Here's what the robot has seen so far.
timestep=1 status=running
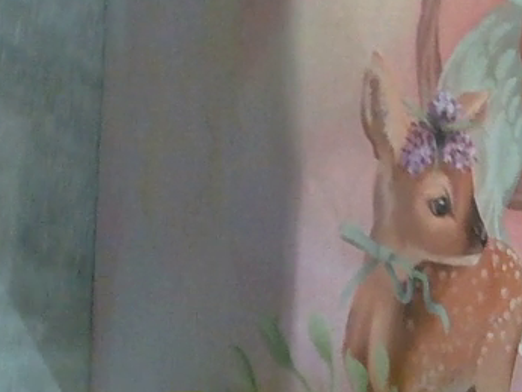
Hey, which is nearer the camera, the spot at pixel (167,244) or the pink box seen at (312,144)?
The pink box seen at (312,144).
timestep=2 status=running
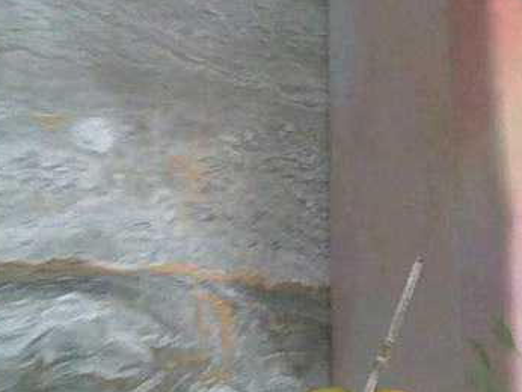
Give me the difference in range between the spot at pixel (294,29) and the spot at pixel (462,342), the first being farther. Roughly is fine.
78 millimeters.
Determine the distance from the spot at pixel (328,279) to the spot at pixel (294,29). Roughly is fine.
83 millimeters.
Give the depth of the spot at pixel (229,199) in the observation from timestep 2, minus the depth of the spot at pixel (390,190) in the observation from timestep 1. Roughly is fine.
94 millimeters.
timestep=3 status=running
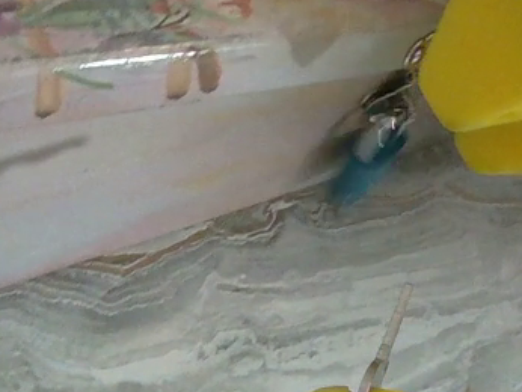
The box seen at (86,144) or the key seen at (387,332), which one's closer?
The box.
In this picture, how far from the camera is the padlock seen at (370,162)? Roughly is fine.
182 millimeters.
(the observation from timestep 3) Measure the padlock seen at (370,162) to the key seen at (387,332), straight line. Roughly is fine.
57 millimeters.
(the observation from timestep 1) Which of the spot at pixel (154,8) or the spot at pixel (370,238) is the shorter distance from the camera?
The spot at pixel (370,238).
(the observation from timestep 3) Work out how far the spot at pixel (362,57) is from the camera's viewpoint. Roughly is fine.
145 millimeters.
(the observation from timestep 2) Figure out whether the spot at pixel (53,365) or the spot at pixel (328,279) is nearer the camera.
The spot at pixel (53,365).
